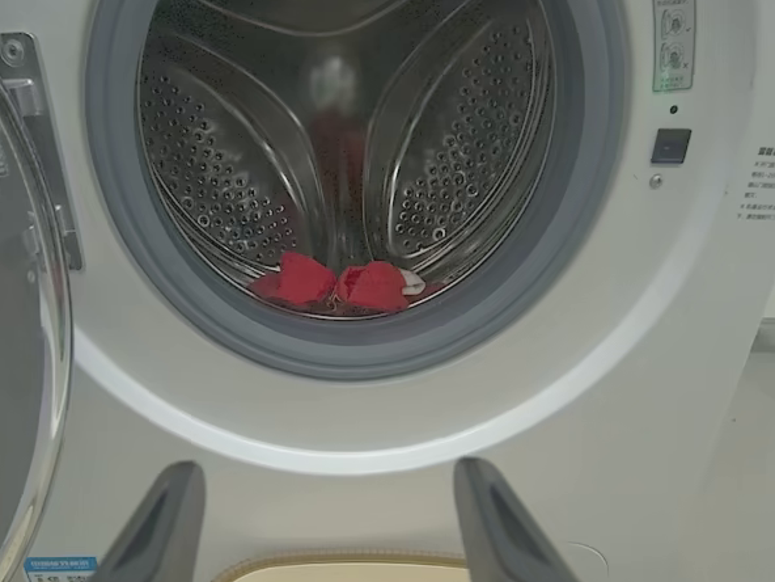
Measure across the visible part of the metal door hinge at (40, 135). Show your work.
Actual size ≈ 13.1 cm
Opposite edges: (6, 33), (83, 264)
Size in pixels = √((83 - 6)² + (264 - 33)²) = 243 px
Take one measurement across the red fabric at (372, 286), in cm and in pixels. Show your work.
Actual size ≈ 5.1 cm
Opposite edges: (335, 286), (403, 286)
Size in pixels = 403 - 335 = 68 px
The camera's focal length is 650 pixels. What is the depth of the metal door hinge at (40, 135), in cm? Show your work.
Distance from the camera = focal length · actual size / size in pixels = 650 · 13.1 / 243 = 35.0 cm
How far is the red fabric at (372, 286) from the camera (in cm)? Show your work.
Distance from the camera = focal length · actual size / size in pixels = 650 · 5.1 / 68 = 48.7 cm
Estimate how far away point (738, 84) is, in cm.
34.9
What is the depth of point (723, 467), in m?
0.810
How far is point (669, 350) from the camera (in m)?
0.425
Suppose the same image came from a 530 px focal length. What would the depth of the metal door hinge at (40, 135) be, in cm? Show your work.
Distance from the camera = focal length · actual size / size in pixels = 530 · 13.1 / 243 = 28.6 cm
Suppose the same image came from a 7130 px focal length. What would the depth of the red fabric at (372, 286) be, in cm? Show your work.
Distance from the camera = focal length · actual size / size in pixels = 7130 · 5.1 / 68 = 534.8 cm
